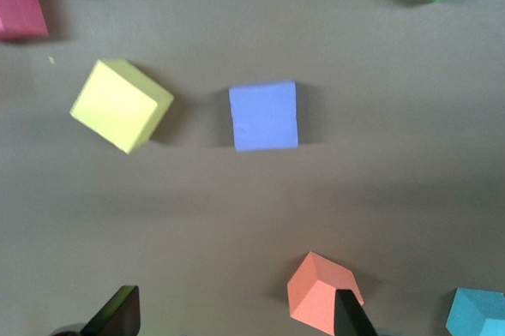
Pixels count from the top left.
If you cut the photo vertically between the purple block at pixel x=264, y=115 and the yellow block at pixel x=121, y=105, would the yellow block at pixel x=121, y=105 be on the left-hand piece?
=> Yes.
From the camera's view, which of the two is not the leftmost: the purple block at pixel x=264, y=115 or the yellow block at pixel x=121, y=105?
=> The purple block.
